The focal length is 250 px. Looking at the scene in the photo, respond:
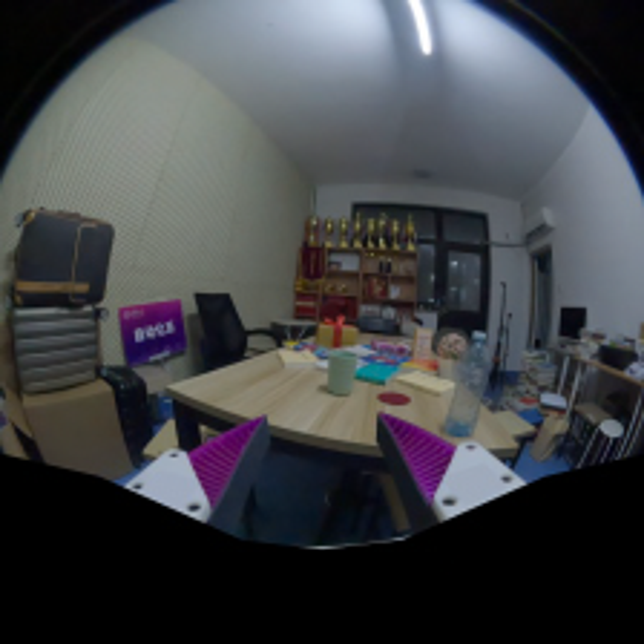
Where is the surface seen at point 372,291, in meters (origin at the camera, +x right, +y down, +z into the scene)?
(0.705, -0.417, 3.581)

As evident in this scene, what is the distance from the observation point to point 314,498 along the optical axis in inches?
45.98

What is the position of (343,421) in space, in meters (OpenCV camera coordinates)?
(0.043, 0.216, 0.510)

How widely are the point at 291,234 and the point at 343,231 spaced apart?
82.4 cm

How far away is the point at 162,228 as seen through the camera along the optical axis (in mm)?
1496

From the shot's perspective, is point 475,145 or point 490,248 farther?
point 490,248

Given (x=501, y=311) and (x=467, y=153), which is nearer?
(x=467, y=153)

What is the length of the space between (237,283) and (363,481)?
2206mm

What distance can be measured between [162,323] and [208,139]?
166.9 cm

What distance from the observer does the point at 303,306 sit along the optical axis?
3.969 meters

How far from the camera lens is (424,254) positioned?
369.1 cm

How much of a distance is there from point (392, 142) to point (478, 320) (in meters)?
2.963

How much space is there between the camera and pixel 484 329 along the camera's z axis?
11.413ft

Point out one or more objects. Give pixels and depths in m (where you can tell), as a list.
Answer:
- clear plastic water bottle (470,392)
- green cup (340,369): 0.648 m
- long wooden table (274,401): 0.582 m

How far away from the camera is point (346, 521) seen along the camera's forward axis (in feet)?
3.246

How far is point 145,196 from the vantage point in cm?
125.1

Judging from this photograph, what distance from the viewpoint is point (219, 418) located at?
507 mm

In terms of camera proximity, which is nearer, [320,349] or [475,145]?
[320,349]
